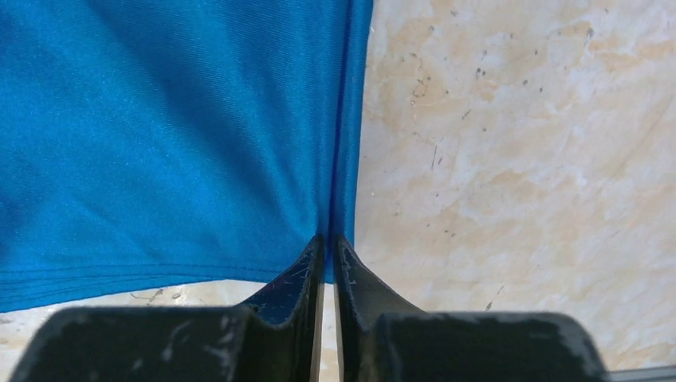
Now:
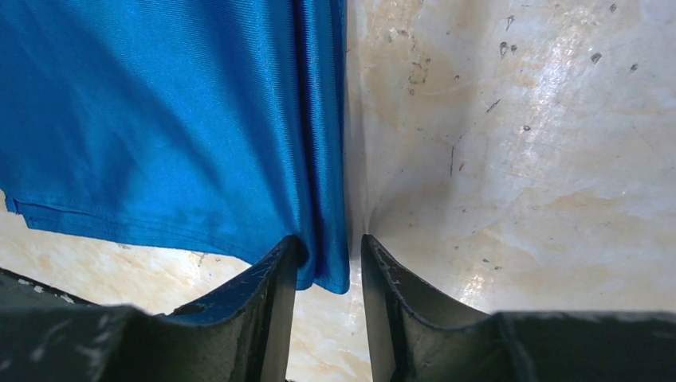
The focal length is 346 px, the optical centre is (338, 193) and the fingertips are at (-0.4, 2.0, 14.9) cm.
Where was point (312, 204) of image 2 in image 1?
[330, 205]
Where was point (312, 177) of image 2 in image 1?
[335, 177]
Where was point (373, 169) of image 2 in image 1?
[373, 169]
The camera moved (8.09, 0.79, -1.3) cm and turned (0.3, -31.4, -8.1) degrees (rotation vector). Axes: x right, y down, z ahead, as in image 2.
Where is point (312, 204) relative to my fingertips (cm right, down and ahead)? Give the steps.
Match in image 1: (330, 205)
Lens distortion: small
With the camera's turn undone = (330, 205) rotated by (-0.3, 31.4, 8.1) degrees = (535, 223)
Shift in x = 535 - 312 = 223 px
Pixels from centre = 535 - 338 = 197 px
Depth = (focal length * move right - pixels from centre * move ahead) / shift = (346 * 8.09 - 197 * (-1.3)) / 223 = (2799.14 - (-256.1)) / 223 = 3055.24 / 223 = 13.7 cm
Right of the camera = (x - centre x) * depth / focal length = (312 - 338) * 13.7 / 346 = -1.0 cm
Down from the camera = (y - centre y) * depth / focal length = (204 - 193) * 13.7 / 346 = 0.4 cm
From the fingertips = (right, down, depth) - fingertips = (-1.0, 0.4, 13.7) - (-0.4, 2.0, 14.9) = (-0.6, -1.6, -1.2) cm
Between the fingers? no
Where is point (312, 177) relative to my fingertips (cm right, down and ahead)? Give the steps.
Match in image 1: (335, 177)
Lens distortion: small
With the camera's turn undone = (335, 177) rotated by (-0.3, 31.4, 8.1) degrees = (547, 191)
Shift in x = 547 - 312 = 235 px
Pixels from centre = 547 - 338 = 209 px
Depth = (focal length * move right - pixels from centre * move ahead) / shift = (346 * 8.09 - 209 * (-1.3)) / 235 = (2799.14 - (-271.7)) / 235 = 3070.84 / 235 = 13.1 cm
Right of the camera = (x - centre x) * depth / focal length = (312 - 338) * 13.1 / 346 = -1.0 cm
Down from the camera = (y - centre y) * depth / focal length = (177 - 193) * 13.1 / 346 = -0.6 cm
From the fingertips = (right, down, depth) - fingertips = (-1.0, -0.6, 13.1) - (-0.4, 2.0, 14.9) = (-0.6, -2.6, -1.8) cm
Between the fingers? no
